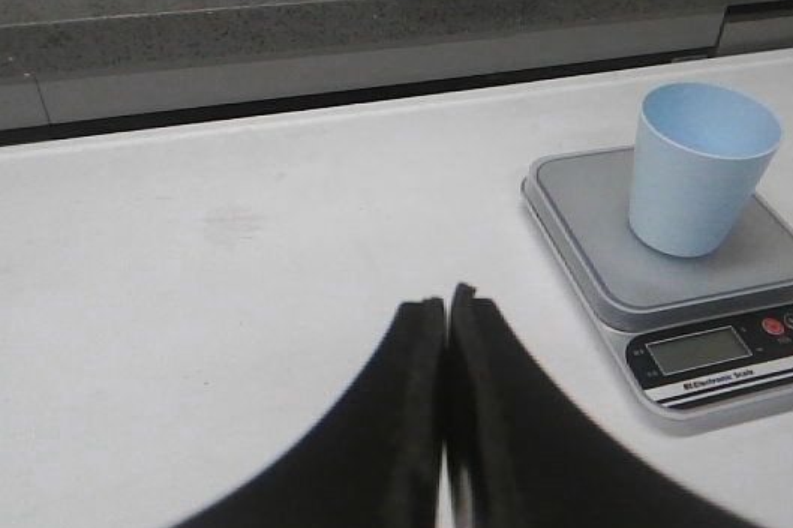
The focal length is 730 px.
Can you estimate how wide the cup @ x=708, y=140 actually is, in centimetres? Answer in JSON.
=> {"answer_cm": 7}
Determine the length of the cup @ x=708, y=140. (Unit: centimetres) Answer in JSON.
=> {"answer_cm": 10}
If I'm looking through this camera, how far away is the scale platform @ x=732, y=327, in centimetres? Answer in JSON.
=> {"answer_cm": 41}
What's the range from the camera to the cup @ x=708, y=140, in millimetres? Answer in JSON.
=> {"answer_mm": 442}
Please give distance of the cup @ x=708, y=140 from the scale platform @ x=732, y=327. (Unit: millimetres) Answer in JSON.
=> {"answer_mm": 110}
